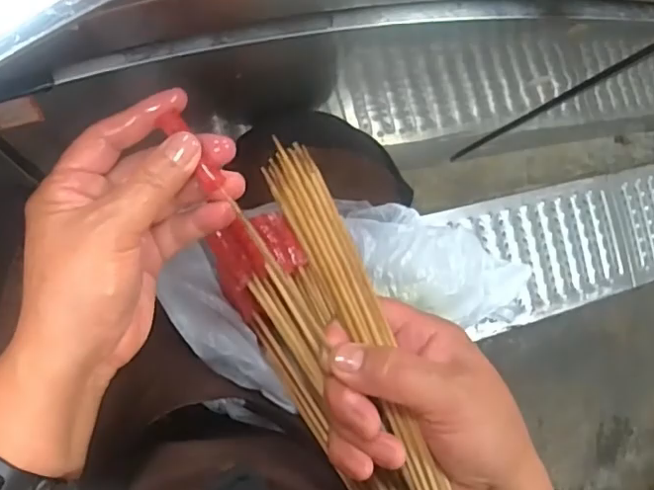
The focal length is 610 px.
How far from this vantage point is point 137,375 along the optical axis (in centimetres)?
34.1

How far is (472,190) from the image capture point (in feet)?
3.79

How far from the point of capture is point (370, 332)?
0.27 m

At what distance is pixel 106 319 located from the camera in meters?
0.24

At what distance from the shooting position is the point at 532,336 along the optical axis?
1.16 metres

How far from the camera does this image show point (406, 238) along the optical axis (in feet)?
1.27

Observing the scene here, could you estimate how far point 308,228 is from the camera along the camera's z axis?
281 mm

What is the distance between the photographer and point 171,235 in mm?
286

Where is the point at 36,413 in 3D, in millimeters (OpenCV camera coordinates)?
(-121, 70, 227)

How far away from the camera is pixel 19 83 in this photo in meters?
0.30
